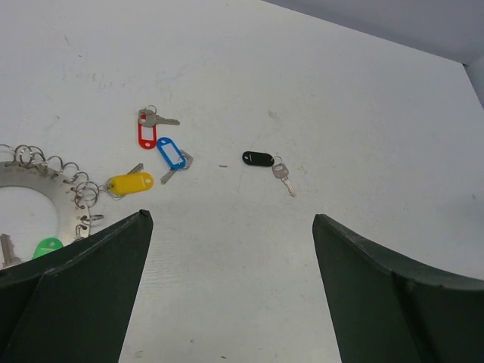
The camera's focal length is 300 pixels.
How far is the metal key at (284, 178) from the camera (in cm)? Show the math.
Physical span ≈ 5.4 cm
Opposite edges: (275, 164), (295, 196)
Apparent span = sqrt((295 - 275)^2 + (196 - 164)^2) = 38 px
Depth = focal length * physical span / apparent span = 300 * 5.4 / 38 = 42.6 cm
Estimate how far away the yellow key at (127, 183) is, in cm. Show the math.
Physical span ≈ 4.8 cm
Opposite edges: (109, 187), (153, 180)
Apparent span = sqrt((153 - 109)^2 + (187 - 180)^2) = 45 px
Depth = focal length * physical span / apparent span = 300 * 4.8 / 45 = 32.0 cm
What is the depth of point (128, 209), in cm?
32.9
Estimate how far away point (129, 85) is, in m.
0.385
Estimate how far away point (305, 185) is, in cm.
43.5
